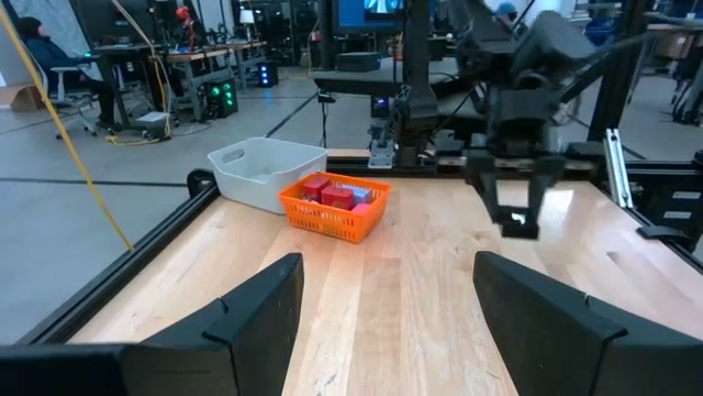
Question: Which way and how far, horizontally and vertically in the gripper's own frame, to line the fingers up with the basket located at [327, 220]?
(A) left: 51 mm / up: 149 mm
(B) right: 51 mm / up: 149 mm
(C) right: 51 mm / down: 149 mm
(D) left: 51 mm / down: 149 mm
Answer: D

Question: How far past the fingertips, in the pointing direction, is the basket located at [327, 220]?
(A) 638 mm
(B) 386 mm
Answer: B

